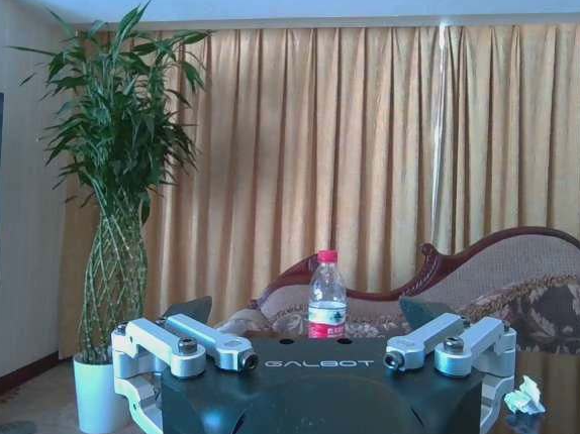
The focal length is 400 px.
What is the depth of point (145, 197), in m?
2.061
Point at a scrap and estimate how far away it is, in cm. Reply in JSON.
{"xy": [524, 398], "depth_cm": 54.6}
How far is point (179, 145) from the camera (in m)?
2.243
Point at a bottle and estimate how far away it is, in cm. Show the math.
Pixel: (325, 296)
Edge pixels: (310, 293), (345, 295)
Size in pixels = √((345 − 310)² + (295 − 293)²) = 35 px
True size ≈ 5.8 cm
Depth = focal length × true size ÷ size in pixels = 400 × 5.8 ÷ 35 = 66.3 cm
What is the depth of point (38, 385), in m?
2.407
